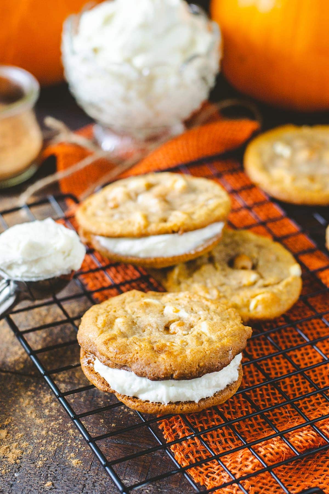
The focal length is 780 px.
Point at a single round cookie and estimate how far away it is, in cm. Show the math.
Pixel: (163, 350)
Endpoints: (79, 342), (240, 356)
Apparent size = sqrt((240 - 79)**2 + (356 - 342)**2) = 162 px
Physical size ~ 7.0 cm
Distance = focal length * physical size / apparent size = 780 * 7.0 / 162 = 33.7 cm
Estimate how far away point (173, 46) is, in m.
0.490
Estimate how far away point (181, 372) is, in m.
0.326
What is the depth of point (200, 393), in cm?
33.5
